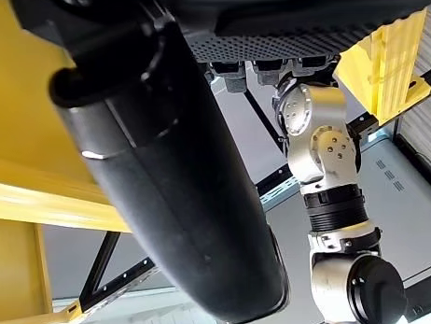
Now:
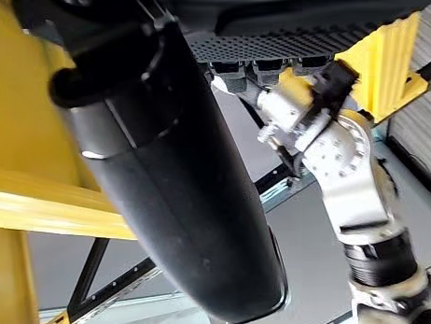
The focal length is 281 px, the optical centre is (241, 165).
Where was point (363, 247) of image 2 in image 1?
moved
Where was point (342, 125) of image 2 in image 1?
moved
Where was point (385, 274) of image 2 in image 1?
moved
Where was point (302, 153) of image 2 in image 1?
moved
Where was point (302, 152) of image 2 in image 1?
moved
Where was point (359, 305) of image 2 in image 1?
moved
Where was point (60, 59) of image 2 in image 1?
hidden
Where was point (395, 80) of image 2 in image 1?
[399, 84]
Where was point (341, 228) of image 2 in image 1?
moved
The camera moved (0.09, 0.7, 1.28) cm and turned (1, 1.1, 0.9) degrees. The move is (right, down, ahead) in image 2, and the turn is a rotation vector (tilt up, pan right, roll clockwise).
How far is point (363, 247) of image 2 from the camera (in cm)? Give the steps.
Match in image 1: it moved, so can't triangulate
Depth ≈ 28.1 cm
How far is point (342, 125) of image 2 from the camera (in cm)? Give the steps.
Match in image 1: it moved, so can't triangulate
Depth ≈ 27.7 cm
